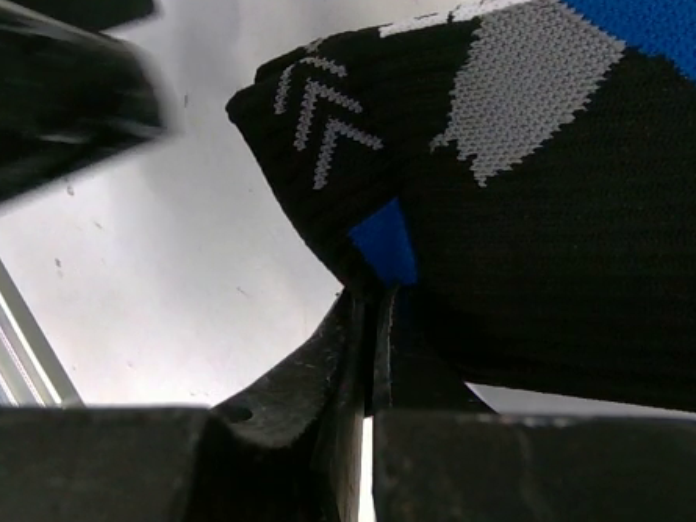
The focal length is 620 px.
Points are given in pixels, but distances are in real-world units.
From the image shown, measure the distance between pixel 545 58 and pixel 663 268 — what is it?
0.041 metres

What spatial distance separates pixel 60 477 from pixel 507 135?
0.095m

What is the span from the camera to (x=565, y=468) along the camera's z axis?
0.104ft

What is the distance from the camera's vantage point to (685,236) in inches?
3.82

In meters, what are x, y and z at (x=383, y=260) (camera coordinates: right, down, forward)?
(0.008, 0.000, 0.135)

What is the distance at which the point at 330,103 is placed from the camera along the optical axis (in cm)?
12.6

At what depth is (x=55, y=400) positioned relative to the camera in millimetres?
306

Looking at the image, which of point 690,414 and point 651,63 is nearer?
point 651,63

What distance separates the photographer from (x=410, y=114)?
0.398 ft

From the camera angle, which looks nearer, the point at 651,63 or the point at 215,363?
the point at 651,63

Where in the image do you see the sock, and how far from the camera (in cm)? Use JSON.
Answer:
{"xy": [637, 196], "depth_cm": 10.0}

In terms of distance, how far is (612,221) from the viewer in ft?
0.340

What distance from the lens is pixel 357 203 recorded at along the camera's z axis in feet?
0.433

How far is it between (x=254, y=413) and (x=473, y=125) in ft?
0.222

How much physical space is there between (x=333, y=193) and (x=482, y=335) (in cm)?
4.4

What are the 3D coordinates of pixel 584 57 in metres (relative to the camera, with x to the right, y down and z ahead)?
(0.039, -0.034, 0.097)

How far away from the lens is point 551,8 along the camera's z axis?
3.83 inches

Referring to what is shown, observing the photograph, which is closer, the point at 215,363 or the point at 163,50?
the point at 163,50
